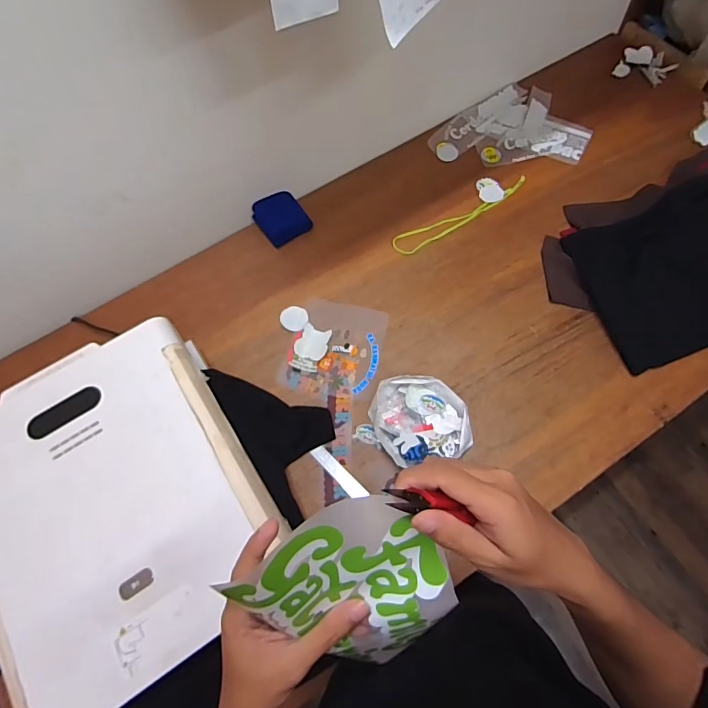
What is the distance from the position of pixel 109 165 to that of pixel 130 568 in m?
0.726

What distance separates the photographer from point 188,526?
2.114ft

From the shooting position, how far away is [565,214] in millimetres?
1032

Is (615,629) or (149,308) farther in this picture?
(149,308)

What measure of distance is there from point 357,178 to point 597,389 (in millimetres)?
743

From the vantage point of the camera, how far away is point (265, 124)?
94.1cm

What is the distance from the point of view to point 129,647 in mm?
584

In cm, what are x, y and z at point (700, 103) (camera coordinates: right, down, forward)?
(93.5, -67.4, 114.3)

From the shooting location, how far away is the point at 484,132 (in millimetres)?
1150

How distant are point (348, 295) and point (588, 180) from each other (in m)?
0.661

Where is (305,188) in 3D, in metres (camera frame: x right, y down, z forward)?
(-0.117, -0.406, 1.078)

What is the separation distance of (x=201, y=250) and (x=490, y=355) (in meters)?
0.724

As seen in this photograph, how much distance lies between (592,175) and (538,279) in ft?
1.116

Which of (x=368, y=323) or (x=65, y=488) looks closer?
(x=65, y=488)

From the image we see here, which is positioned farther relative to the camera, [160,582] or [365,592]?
[160,582]

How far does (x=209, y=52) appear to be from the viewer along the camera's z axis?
81.6 centimetres

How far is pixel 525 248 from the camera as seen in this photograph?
98.8 cm

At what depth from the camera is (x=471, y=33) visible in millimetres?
1071

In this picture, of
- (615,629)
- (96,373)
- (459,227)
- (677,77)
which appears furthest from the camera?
(677,77)

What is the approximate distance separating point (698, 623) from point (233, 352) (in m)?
1.644

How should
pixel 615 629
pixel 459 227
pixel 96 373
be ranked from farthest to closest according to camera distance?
pixel 459 227
pixel 96 373
pixel 615 629

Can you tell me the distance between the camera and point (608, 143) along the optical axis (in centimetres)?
110.7

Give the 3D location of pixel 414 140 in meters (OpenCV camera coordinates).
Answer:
(0.163, -0.562, 1.145)
